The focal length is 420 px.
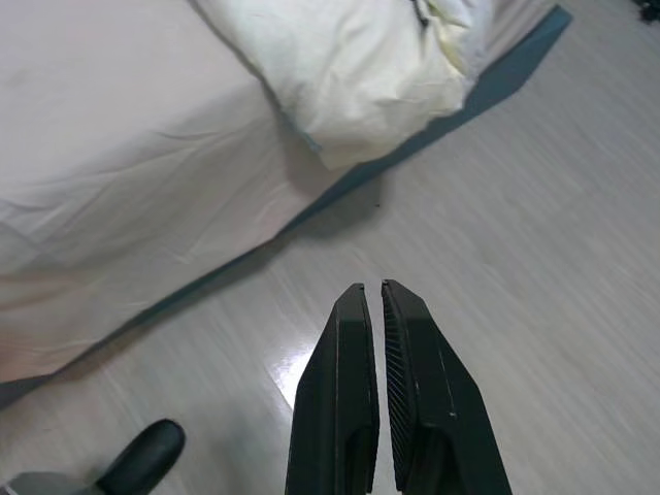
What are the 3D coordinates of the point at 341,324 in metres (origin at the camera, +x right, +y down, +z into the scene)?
(0.002, 0.017, 0.085)

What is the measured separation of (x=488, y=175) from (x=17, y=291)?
79.9 centimetres

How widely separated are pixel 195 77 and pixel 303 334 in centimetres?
45.2

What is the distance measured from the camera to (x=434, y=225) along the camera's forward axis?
0.807 metres

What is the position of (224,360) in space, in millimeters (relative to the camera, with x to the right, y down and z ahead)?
(-176, 200, 699)

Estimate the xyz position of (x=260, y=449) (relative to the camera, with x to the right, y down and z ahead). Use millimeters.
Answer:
(-111, 335, 671)

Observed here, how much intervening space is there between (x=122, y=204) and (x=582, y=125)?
940 mm

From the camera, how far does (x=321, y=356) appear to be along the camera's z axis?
0.080m

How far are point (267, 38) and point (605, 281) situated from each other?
2.555 ft

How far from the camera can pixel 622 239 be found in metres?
0.852

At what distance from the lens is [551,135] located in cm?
90.5

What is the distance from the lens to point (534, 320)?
0.771m

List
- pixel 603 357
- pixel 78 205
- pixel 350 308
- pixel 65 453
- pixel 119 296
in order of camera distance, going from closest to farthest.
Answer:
pixel 350 308, pixel 78 205, pixel 119 296, pixel 65 453, pixel 603 357

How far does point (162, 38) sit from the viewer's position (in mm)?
447

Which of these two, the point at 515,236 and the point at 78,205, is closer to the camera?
the point at 78,205

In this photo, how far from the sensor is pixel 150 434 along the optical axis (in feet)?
2.059

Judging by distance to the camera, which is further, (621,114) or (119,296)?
(621,114)

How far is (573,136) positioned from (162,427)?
38.58 inches

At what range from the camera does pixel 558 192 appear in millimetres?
867

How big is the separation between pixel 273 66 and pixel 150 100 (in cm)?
12.9

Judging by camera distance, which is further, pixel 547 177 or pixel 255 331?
pixel 547 177

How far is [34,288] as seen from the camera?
1.451 ft

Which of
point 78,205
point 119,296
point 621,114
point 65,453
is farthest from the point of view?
point 621,114
